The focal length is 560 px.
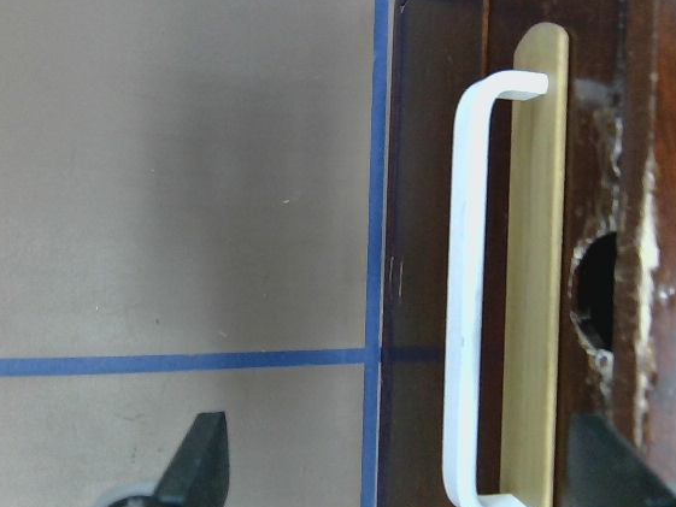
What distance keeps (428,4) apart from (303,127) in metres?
0.101

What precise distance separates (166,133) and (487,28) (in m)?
0.185

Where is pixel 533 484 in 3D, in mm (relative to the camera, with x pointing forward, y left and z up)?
(204, -71, -84)

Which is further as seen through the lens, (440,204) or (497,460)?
(440,204)

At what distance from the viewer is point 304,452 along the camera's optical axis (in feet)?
1.157

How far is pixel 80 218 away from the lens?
1.026 ft

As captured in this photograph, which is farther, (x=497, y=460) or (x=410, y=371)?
(x=410, y=371)

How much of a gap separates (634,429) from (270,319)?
220 mm

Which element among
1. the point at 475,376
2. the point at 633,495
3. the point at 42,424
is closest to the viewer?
the point at 633,495

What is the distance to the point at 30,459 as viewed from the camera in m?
0.309

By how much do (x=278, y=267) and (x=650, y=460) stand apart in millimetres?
226

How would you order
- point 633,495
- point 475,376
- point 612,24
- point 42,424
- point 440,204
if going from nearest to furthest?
point 633,495, point 612,24, point 475,376, point 440,204, point 42,424

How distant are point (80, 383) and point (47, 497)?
6.5 cm

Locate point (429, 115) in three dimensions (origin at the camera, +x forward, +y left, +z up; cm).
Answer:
(30.4, -5.0, 7.6)

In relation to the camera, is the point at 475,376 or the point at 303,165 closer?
the point at 475,376

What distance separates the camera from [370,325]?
1.186 feet

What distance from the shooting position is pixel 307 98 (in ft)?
1.136

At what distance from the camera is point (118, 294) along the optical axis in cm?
32.0

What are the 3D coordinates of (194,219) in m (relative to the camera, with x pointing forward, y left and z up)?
(0.330, 0.085, 0.020)

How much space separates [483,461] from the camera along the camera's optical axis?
9.11 inches

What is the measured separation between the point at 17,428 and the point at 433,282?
0.240 metres

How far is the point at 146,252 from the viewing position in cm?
32.3

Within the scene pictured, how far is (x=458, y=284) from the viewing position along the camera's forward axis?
20.2cm
